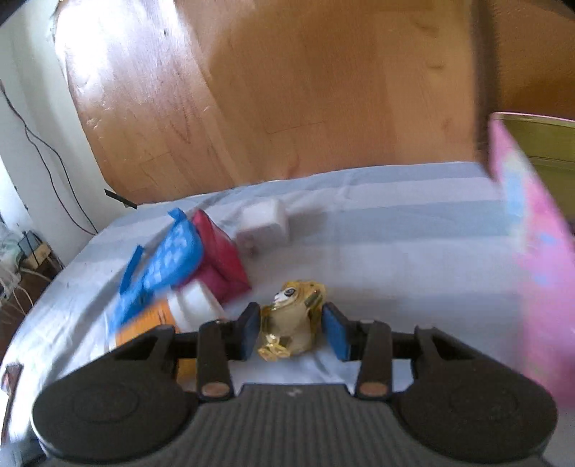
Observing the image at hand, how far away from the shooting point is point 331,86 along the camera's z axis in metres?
0.29

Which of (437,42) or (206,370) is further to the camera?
(437,42)

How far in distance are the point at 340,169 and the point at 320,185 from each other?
0.288 ft

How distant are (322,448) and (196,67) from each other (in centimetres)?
39.9

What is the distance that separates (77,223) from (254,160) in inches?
22.31

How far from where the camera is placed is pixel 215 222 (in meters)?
0.30

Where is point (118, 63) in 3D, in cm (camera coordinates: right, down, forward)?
(-28.6, -30.2, 28.7)

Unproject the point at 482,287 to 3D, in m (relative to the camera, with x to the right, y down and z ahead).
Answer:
(0.110, 0.023, 0.128)

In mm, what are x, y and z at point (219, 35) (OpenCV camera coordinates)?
(-94, -269, 251)

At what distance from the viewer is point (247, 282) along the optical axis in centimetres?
19.2

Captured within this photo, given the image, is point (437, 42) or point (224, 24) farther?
point (224, 24)

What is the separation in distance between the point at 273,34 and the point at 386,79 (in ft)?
0.48

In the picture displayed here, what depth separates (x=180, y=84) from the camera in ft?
1.01

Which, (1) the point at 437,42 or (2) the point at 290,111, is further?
(2) the point at 290,111

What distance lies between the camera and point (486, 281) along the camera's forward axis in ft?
0.43

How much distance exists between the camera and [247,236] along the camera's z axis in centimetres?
22.4

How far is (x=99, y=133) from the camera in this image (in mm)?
394

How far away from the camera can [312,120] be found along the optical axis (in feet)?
1.06

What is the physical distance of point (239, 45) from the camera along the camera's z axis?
0.26 meters

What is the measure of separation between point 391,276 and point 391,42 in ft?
0.89

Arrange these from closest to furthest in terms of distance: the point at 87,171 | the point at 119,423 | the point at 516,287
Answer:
the point at 119,423
the point at 516,287
the point at 87,171

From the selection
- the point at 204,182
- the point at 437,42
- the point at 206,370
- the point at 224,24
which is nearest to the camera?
the point at 206,370

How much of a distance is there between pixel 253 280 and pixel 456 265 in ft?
0.47
